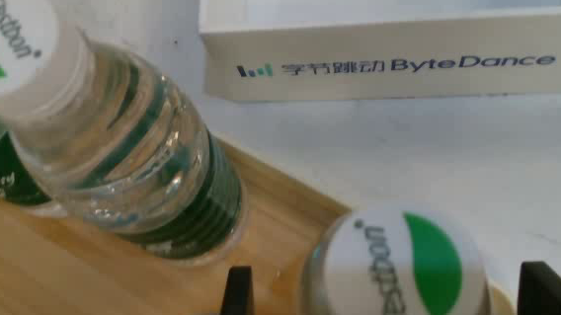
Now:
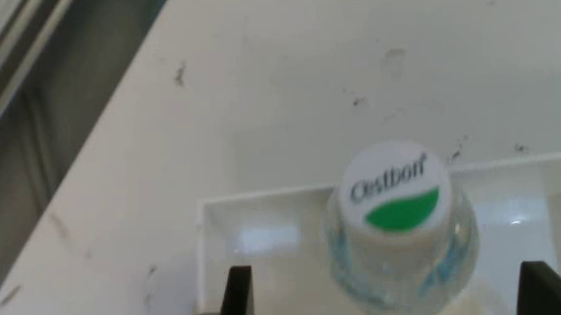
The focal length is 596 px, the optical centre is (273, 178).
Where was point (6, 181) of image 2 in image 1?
out of view
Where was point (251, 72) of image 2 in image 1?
out of view
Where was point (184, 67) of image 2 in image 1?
out of view
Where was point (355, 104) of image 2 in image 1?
out of view
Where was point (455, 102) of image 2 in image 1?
out of view
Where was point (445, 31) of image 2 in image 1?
out of view
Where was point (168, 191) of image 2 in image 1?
out of view
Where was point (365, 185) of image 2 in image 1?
moved
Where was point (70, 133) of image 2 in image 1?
out of view
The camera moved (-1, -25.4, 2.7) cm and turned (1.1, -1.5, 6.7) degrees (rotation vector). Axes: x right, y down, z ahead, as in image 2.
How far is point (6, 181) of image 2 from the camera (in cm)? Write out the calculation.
Match in image 1: out of view, so can't triangulate
Depth ≈ 66.8 cm
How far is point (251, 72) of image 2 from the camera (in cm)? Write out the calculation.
Match in image 1: out of view, so can't triangulate
Depth ≈ 40.0 cm
